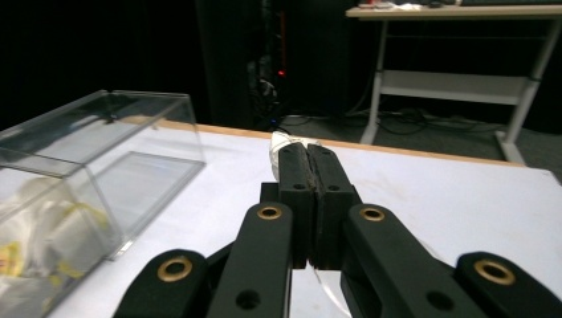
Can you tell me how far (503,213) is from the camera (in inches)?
12.51

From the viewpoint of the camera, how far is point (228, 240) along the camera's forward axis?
311 millimetres

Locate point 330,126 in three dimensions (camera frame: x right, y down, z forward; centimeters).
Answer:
(33.2, -21.3, 191.0)

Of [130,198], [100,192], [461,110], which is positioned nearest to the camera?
[100,192]

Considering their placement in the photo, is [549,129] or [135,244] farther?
[549,129]

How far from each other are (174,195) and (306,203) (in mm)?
329

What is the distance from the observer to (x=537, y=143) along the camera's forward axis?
5.185ft

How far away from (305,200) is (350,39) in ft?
5.083

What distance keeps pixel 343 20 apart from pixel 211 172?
129.5 centimetres

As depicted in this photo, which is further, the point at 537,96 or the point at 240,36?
the point at 537,96

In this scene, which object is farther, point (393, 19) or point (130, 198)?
point (393, 19)

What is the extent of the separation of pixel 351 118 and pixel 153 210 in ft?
5.909

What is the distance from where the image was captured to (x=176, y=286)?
0.170 ft

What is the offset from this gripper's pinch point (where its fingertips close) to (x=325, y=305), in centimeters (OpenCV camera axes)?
(2.9, 11.8, 13.2)

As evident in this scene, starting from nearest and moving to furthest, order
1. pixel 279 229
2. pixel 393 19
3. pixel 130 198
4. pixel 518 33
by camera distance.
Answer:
pixel 279 229 < pixel 130 198 < pixel 393 19 < pixel 518 33

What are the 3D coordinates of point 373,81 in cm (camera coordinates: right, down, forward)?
(59.9, -50.0, 185.9)

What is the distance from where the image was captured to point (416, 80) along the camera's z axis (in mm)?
1649

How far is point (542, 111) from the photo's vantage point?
1613mm

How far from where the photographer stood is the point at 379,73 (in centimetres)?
165.3

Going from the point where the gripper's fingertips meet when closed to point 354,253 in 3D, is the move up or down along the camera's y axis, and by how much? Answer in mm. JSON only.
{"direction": "down", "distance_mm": 17}

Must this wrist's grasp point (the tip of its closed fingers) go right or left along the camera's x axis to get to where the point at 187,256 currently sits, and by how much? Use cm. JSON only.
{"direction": "left", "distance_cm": 2.8}

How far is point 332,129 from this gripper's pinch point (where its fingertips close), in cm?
181.2

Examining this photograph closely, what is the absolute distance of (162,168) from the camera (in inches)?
13.68

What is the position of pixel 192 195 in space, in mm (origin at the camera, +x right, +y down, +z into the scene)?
(-115, 48, 379)

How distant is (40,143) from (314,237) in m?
0.404

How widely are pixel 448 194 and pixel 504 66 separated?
5.337ft

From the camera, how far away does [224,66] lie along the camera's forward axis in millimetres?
1480
